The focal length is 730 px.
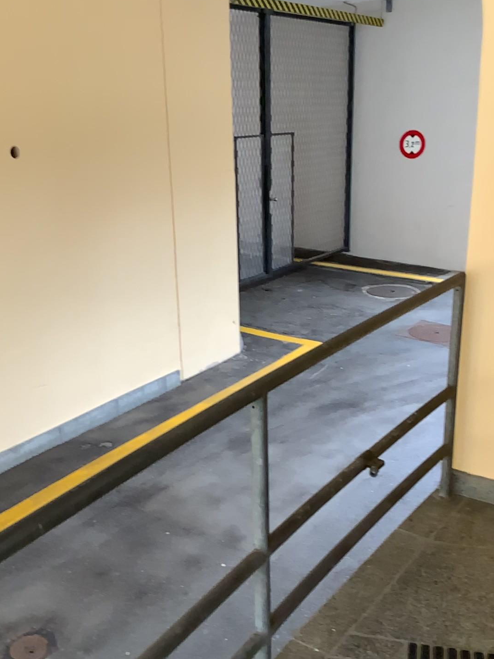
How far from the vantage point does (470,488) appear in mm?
3055

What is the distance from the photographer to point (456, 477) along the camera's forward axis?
309 cm

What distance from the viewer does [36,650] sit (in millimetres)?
3481

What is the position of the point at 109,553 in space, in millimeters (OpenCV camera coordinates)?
(-779, 1269, 4146)

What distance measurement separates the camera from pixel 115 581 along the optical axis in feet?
12.9

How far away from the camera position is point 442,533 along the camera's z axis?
2.78 metres

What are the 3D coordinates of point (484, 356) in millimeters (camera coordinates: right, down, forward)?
(925, 104, 2854)

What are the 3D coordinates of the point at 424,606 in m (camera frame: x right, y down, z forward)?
(0.57, 0.89, 2.34)

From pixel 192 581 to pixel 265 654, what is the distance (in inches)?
79.6

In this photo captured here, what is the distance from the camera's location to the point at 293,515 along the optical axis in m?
1.98

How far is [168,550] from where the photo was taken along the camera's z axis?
419 centimetres

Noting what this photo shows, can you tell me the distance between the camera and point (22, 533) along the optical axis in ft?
3.77

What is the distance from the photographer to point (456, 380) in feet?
9.66
